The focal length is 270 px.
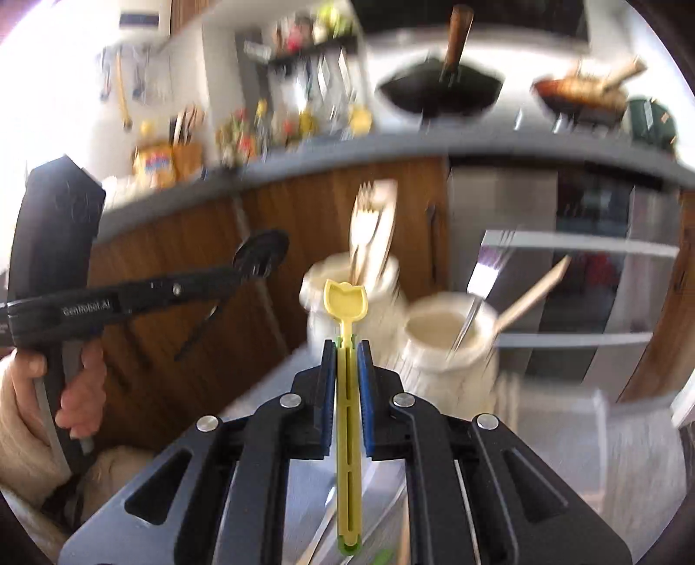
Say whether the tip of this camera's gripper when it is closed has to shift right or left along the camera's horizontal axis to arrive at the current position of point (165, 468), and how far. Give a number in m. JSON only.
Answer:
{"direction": "left", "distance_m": 0.047}

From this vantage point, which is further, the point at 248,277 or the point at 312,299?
the point at 312,299

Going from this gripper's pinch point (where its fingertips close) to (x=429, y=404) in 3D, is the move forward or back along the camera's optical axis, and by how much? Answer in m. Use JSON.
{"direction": "back", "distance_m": 0.052}

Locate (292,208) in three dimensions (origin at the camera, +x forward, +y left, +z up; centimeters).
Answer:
(55.8, 11.3, 16.5)

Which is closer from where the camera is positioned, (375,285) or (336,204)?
(375,285)

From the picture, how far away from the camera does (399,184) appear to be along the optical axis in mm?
452

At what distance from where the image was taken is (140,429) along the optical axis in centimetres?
34.8

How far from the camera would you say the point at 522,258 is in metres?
0.419

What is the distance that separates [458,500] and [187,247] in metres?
0.575

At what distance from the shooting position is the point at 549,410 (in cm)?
20.2

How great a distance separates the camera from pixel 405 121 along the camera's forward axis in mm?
849

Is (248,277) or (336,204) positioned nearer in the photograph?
(248,277)

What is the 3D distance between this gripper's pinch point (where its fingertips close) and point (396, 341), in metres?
0.092

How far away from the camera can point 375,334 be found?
21.6 centimetres

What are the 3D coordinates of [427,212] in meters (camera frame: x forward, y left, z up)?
(0.446, -0.147, 0.129)

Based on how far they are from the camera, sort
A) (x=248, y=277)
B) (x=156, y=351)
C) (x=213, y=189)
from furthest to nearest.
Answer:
(x=213, y=189), (x=156, y=351), (x=248, y=277)

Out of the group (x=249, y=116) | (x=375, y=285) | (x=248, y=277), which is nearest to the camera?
(x=248, y=277)

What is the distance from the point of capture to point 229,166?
1.693ft

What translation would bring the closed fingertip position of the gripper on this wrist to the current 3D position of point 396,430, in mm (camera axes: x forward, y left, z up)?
(-57, -15, -8)

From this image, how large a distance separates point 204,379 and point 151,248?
307 mm

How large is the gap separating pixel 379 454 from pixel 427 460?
0.057 feet

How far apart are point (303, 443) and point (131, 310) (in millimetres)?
105

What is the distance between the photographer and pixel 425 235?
0.478 m

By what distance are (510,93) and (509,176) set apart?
66.4 centimetres

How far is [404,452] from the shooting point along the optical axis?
6.7cm

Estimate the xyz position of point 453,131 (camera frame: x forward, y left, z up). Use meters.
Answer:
(0.346, -0.172, 0.243)

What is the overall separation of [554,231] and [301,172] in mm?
505
